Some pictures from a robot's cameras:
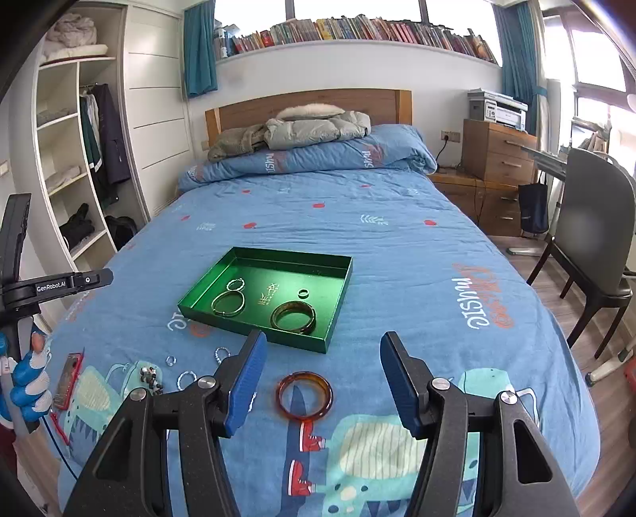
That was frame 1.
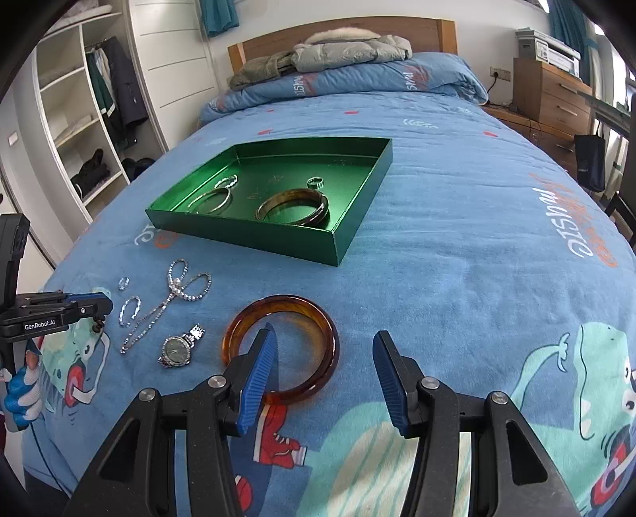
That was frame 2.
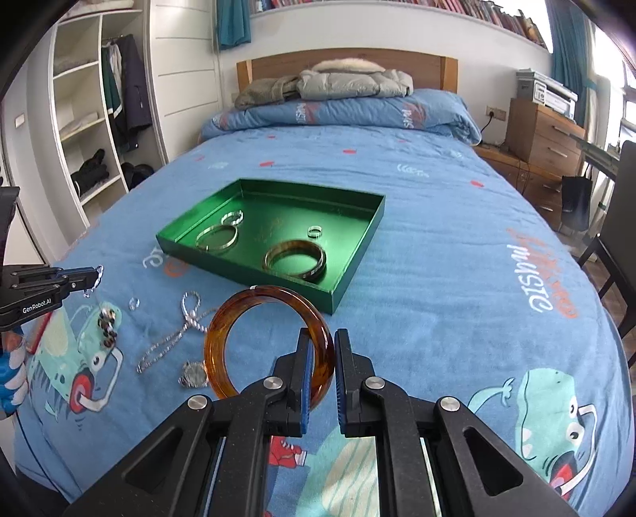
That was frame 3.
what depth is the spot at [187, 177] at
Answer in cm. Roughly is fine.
63cm
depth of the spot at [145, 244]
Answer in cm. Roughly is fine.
37cm
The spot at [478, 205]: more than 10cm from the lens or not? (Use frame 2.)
Yes
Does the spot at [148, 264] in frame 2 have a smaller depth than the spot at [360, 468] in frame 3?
No
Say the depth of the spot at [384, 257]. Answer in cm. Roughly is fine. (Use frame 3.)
31cm
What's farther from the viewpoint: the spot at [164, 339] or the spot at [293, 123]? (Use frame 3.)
The spot at [293, 123]
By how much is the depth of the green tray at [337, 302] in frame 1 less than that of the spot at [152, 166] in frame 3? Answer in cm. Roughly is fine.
87cm
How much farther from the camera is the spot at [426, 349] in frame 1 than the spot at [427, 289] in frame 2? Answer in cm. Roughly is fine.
18cm
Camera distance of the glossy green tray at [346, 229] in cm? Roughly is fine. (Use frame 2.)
19cm
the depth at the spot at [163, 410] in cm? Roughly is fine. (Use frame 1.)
6cm
